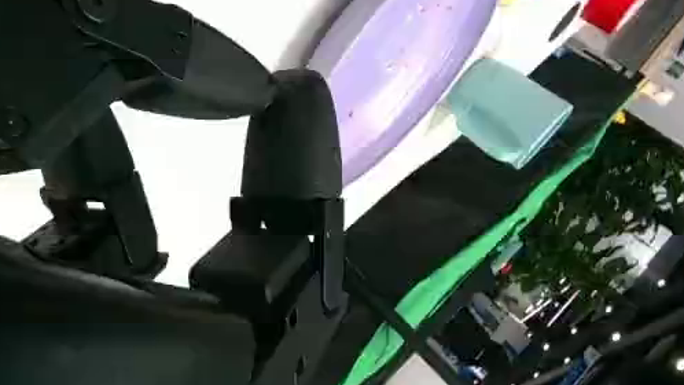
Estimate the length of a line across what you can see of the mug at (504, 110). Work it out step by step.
Actual size ≈ 8.0 cm
Endpoints: (477, 146), (528, 79)
Size in pixels = √((528 − 477)² + (146 − 79)²) = 84 px
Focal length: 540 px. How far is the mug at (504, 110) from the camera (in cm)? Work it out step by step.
Distance = focal length × actual size ÷ size in pixels = 540 × 8.0 ÷ 84 = 51.4 cm
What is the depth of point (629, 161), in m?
3.579
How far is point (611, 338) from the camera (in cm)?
474.4
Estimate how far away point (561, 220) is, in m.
3.947
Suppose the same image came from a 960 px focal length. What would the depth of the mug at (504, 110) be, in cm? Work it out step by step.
Distance = focal length × actual size ÷ size in pixels = 960 × 8.0 ÷ 84 = 91.4 cm
